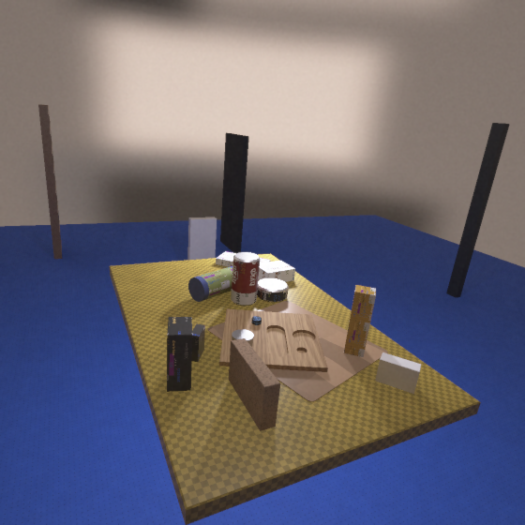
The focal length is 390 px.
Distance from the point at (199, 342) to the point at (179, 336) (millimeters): 112
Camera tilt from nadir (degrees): 70
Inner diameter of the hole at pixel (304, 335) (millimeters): 50
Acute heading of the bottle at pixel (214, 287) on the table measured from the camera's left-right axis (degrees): 49
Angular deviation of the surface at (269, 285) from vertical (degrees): 88
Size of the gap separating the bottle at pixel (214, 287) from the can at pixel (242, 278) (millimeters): 9
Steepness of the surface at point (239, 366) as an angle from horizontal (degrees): 90
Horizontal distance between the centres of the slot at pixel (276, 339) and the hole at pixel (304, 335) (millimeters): 65
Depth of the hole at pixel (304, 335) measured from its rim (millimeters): 7
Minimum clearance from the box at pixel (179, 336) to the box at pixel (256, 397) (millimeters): 66
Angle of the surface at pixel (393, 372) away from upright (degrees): 0
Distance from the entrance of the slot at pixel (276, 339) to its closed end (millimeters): 7
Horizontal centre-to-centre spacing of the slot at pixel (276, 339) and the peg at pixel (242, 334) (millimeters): 75
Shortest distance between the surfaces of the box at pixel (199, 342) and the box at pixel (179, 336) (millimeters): 24
